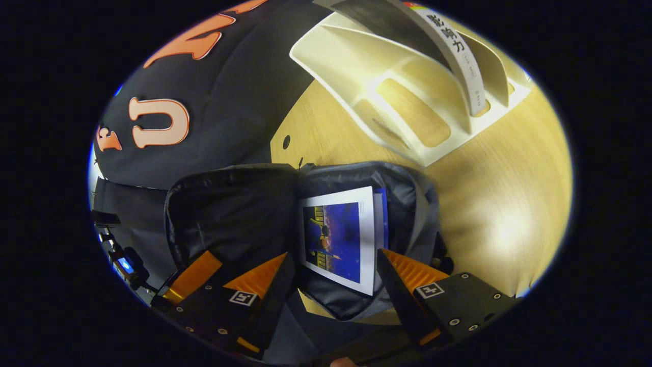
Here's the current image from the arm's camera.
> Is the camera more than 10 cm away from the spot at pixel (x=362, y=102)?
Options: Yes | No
Yes
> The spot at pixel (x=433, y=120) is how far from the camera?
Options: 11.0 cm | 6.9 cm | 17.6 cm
17.6 cm
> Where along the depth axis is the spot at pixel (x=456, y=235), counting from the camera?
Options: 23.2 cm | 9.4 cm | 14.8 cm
14.8 cm
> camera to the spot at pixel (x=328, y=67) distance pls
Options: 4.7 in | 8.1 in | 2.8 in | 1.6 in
8.1 in
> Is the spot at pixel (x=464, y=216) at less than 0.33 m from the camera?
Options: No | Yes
Yes
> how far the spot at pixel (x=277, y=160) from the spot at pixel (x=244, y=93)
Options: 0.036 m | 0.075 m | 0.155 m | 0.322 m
0.322 m
